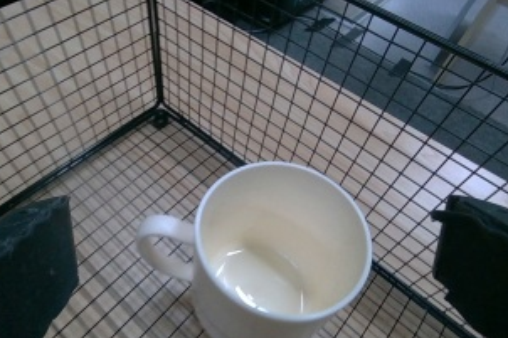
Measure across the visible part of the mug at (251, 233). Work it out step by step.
True size: about 8.0 cm
Edges: (211, 185), (325, 320)
Apparent size = sqrt((325 - 211)^2 + (320 - 185)^2) = 177 px
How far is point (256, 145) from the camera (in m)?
0.321
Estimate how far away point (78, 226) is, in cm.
26.8
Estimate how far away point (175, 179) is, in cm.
29.8
